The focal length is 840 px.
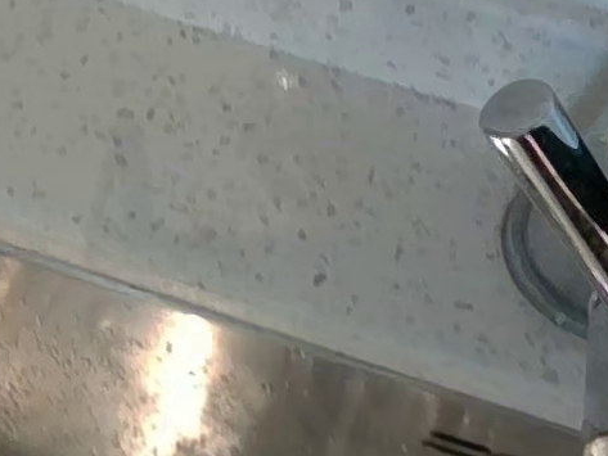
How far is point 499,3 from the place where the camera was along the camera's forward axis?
8.96 inches

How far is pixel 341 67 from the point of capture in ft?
0.811

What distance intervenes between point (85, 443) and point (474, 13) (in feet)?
0.728

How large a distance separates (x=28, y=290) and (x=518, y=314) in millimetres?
131

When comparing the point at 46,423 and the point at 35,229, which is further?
the point at 46,423

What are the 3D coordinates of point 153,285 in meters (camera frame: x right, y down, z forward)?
(-0.038, 0.014, 0.209)

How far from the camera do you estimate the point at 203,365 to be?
23.7cm

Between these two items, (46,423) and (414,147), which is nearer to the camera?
(414,147)

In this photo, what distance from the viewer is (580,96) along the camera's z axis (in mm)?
245

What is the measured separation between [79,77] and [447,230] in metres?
0.110

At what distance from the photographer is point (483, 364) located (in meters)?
0.214

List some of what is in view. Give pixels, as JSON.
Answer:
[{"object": "thin chrome side lever", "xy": [577, 212]}]

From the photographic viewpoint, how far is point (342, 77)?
246mm

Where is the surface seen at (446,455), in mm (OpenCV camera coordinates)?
(39, 64, 245)

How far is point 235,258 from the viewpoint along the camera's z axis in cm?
21.4

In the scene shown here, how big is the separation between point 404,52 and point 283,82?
0.035 meters

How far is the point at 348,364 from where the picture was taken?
0.215 metres
